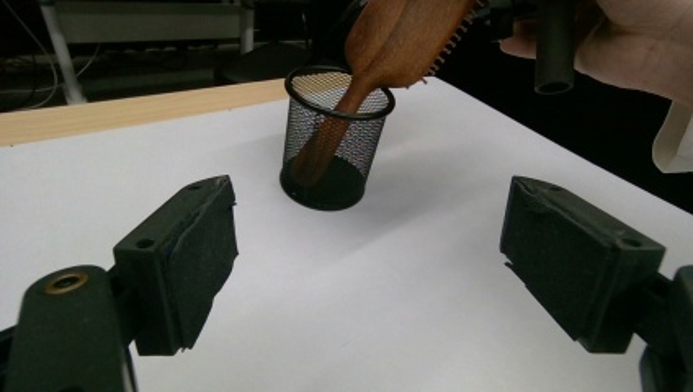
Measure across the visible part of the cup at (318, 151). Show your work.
True span ≈ 12.6 cm
Edges: (301, 203), (347, 72)
Span in the image = √((347 − 301)² + (203 − 72)²) = 139 px
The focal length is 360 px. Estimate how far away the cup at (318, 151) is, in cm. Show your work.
Distance = focal length × true span ÷ span in the image = 360 × 12.6 ÷ 139 = 32.6 cm
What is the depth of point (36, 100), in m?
1.420
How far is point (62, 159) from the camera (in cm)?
30.5
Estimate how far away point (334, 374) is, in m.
0.212
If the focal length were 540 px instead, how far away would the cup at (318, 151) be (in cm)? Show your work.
Distance = focal length × true span ÷ span in the image = 540 × 12.6 ÷ 139 = 48.9 cm
